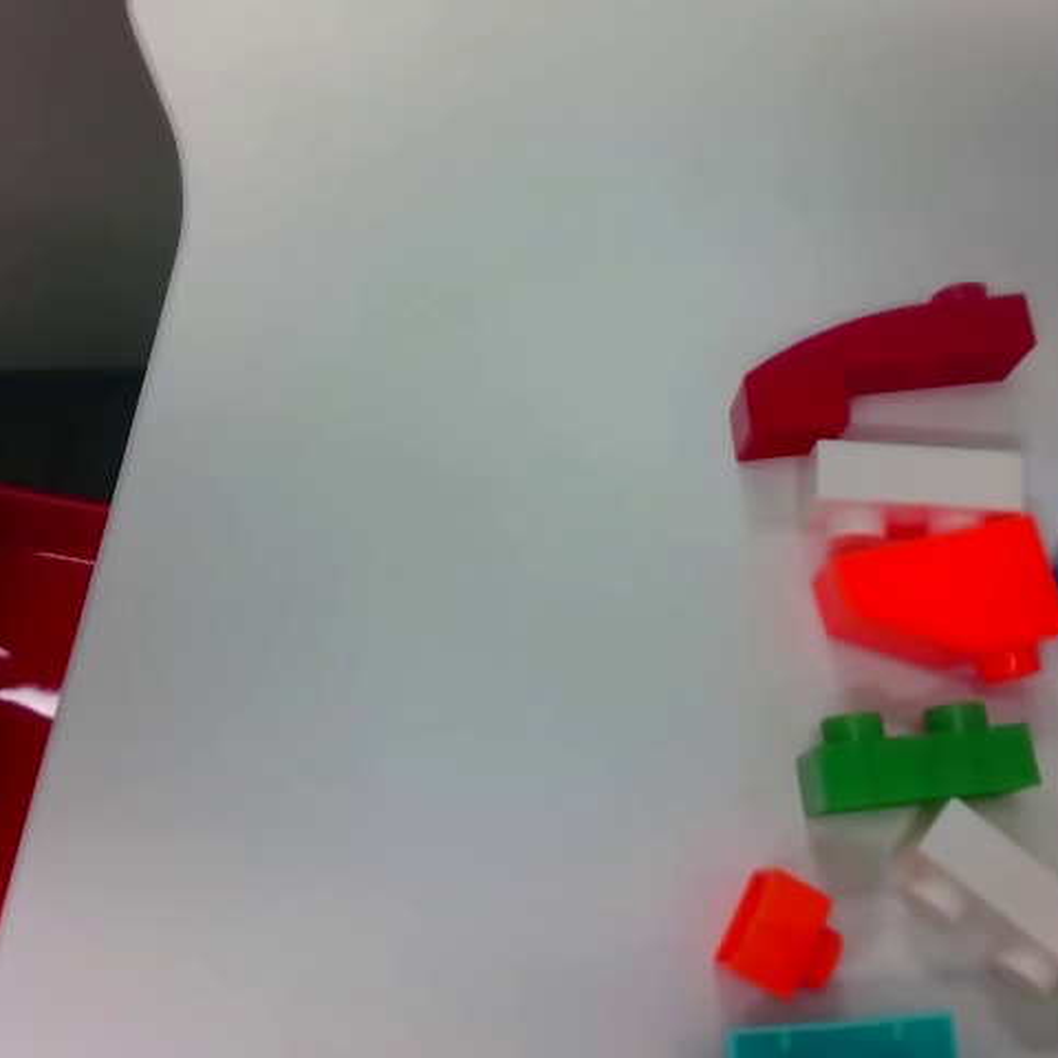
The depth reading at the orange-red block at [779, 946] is 18.8 centimeters.
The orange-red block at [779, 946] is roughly 1.5 centimeters across.
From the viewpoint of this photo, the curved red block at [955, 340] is 21.3 centimeters away.
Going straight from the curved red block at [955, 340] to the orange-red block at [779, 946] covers 9.8 centimeters.
